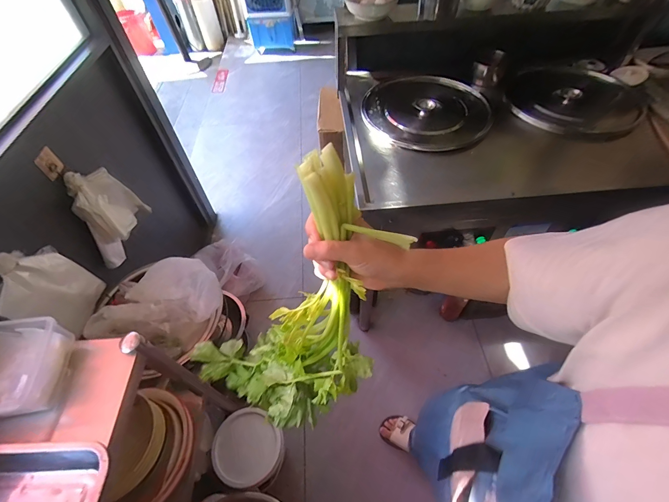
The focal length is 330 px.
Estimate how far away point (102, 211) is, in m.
0.94
